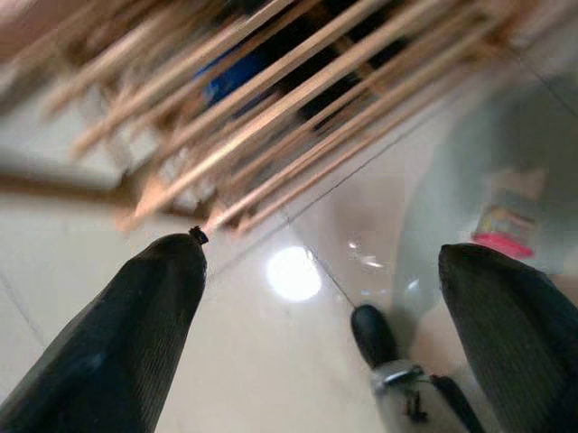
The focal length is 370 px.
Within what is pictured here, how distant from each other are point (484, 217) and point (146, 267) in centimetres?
71.0

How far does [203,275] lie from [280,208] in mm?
599

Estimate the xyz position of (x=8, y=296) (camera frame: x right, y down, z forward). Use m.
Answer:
(-0.599, 0.171, 0.773)

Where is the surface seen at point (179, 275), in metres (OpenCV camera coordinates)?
(-0.025, 0.013, 0.081)

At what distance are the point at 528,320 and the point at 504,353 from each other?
1.2 cm

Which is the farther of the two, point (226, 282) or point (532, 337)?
point (226, 282)

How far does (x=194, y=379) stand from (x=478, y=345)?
71.7cm

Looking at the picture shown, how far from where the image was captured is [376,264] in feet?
2.225

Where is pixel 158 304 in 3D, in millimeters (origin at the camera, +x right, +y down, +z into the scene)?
(-25, 17, 70)

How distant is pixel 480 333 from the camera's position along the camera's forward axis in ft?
0.269

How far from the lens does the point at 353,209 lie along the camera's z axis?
68.3 centimetres

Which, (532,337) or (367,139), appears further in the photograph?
(367,139)

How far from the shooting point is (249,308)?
69.6 cm

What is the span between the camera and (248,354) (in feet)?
2.275

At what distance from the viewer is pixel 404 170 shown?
0.681m

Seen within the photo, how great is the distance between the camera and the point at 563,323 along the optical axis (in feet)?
0.208

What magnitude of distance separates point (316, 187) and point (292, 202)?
5.4cm

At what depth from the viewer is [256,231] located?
27.54 inches

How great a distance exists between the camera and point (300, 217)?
2.269 feet

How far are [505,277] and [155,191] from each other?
0.268 metres

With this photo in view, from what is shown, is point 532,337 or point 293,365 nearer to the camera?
point 532,337
